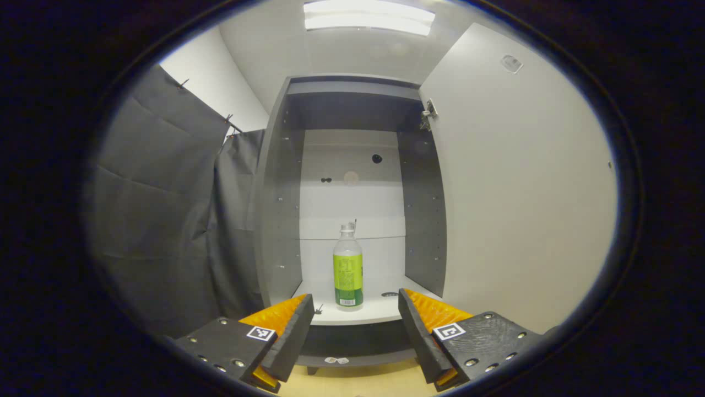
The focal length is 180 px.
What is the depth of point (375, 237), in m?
0.591
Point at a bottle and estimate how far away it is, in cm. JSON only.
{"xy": [348, 267], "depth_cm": 34.2}
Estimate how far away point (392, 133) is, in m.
0.680
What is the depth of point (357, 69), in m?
1.752
